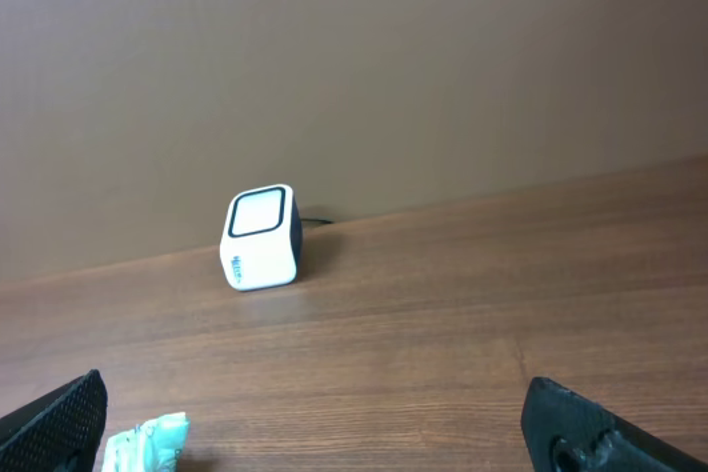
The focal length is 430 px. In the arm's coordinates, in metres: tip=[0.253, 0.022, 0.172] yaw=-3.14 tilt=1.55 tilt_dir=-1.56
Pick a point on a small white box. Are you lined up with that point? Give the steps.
Small white box: at (259, 239)
Going straight down, the gripper lands: below the picture
Gap right in the picture ~ -0.103 m
Gap up in the picture ~ 0.382 m
Picture right, in the arm's axes = (cos(yaw), sin(yaw)) = (cos(-3.14), sin(-3.14)) = (-1.000, -0.002)
Picture up, in the arm's axes = (-sin(yaw), cos(yaw)) = (0.002, -1.000)
Move = gap right * picture right + gap up * picture up = -0.103 * (-1.000, -0.002) + 0.382 * (0.002, -1.000) = (0.104, -0.382) m
Goal = tip + move = (0.253, 0.022) + (0.104, -0.382) = (0.357, -0.360) m
Distance to move = sqrt(0.104**2 + (-0.382)**2) = 0.396 m
Lined up (within 0.02 m)? 0.396 >= 0.02, so no
